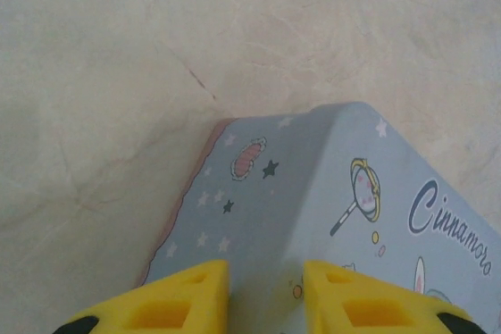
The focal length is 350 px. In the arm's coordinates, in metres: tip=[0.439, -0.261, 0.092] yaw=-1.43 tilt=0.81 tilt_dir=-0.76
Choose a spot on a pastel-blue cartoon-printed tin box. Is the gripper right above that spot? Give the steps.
Pastel-blue cartoon-printed tin box: at (324, 184)
Spot straight below the gripper: (265, 278)
Gap right in the picture ≈ 0.016 m
Gap up in the picture ≈ 0.024 m
Picture right, in the arm's axes = (cos(yaw), sin(yaw)) = (cos(-1.43), sin(-1.43)) = (0.140, -0.990)
Picture up, in the arm's axes = (-sin(yaw), cos(yaw)) = (0.990, 0.140)
Move = gap right × picture right + gap up × picture up = 0.016 × (0.140, -0.990) + 0.024 × (0.990, 0.140) = (0.026, -0.012) m
Target = tip + move = (0.439, -0.261) + (0.026, -0.012) = (0.465, -0.273) m
Length of the move = √(0.026² + (-0.012)²) = 0.029 m
Lined up (within 0.02 m)? 0.029 ≥ 0.02, so no
